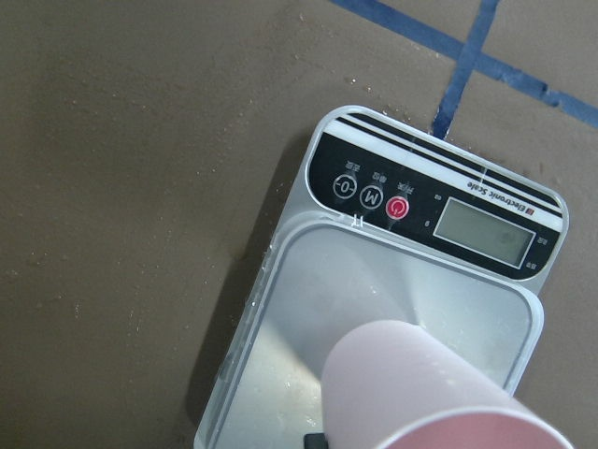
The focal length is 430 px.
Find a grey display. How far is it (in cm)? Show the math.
Position in the image: (483, 233)
Edges: (476, 252), (492, 214)
Size in the image = sqrt((492 - 476)^2 + (252 - 214)^2) = 41 px
Real size: about 2.1 cm
Depth = focal length * real size / size in the image = 430 * 2.1 / 41 = 22.0 cm
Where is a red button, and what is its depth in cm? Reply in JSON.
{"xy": [398, 207], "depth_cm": 21.9}
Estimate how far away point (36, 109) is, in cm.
20.7
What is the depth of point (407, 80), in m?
0.229
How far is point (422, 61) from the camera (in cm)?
22.8
